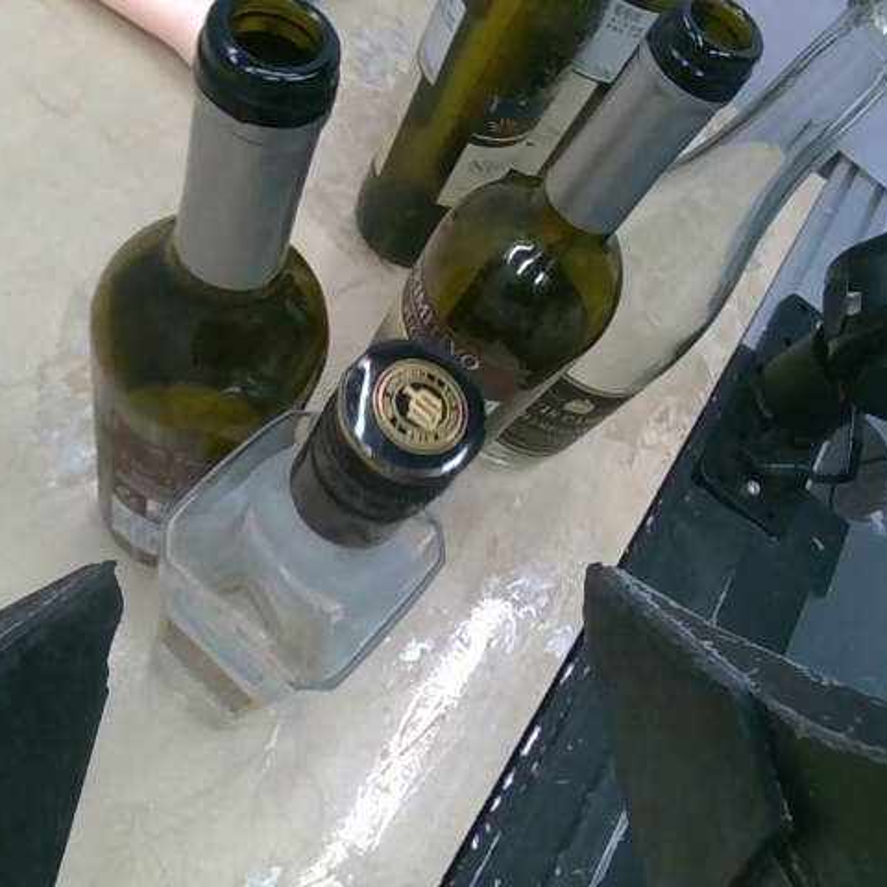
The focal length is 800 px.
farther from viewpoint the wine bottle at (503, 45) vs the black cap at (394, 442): The wine bottle
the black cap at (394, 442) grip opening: 3cm
